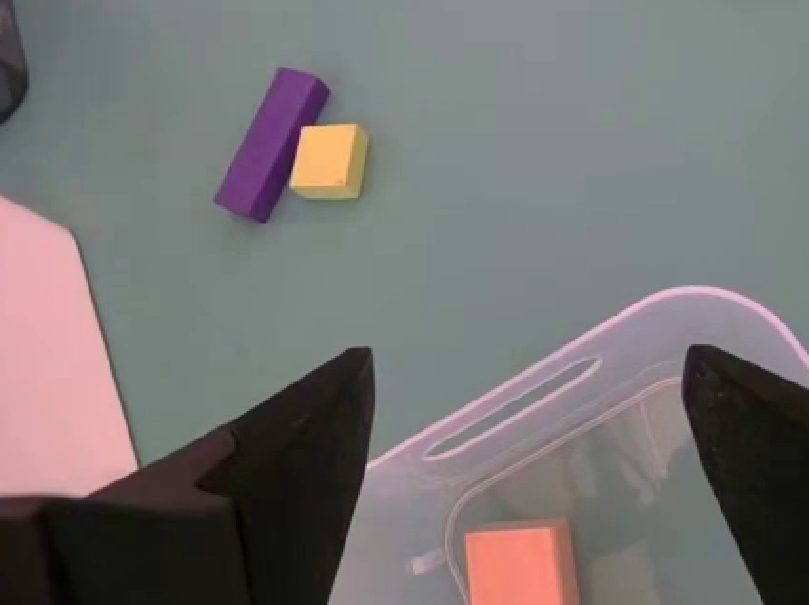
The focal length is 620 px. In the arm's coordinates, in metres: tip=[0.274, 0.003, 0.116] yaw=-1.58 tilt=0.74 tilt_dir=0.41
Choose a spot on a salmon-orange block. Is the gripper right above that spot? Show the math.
Salmon-orange block: at (522, 564)
Going straight down, the gripper lands at: (620, 417)
Offset right in the picture ≈ -0.029 m
Offset up in the picture ≈ -0.046 m
Picture right, in the arm's axes = (cos(yaw), sin(yaw)) = (cos(-1.58), sin(-1.58)) = (-0.009, -1.000)
Picture up, in the arm's axes = (-sin(yaw), cos(yaw)) = (1.000, -0.009)
Move = offset right · picture right + offset up · picture up = -0.029 · (-0.009, -1.000) + (-0.046) · (1.000, -0.009) = (-0.046, 0.029) m
Goal = tip + move = (0.274, 0.003) + (-0.046, 0.029) = (0.228, 0.032) m
Distance to move = √((-0.046)² + 0.029²) = 0.054 m
Lined up (within 0.02 m)? 0.054 ≥ 0.02, so no
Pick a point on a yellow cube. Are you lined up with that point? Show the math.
Yellow cube: at (328, 162)
Going straight down, the gripper lands at: (620, 417)
Offset right in the picture ≈ -0.120 m
Offset up in the picture ≈ 0.115 m
Picture right, in the arm's axes = (cos(yaw), sin(yaw)) = (cos(-1.58), sin(-1.58)) = (-0.009, -1.000)
Picture up, in the arm's axes = (-sin(yaw), cos(yaw)) = (1.000, -0.009)
Move = offset right · picture right + offset up · picture up = -0.120 · (-0.009, -1.000) + 0.115 · (1.000, -0.009) = (0.116, 0.119) m
Goal = tip + move = (0.274, 0.003) + (0.116, 0.119) = (0.390, 0.122) m
Distance to move = √(0.116² + 0.119²) = 0.166 m
Lined up (within 0.02 m)? 0.166 ≥ 0.02, so no
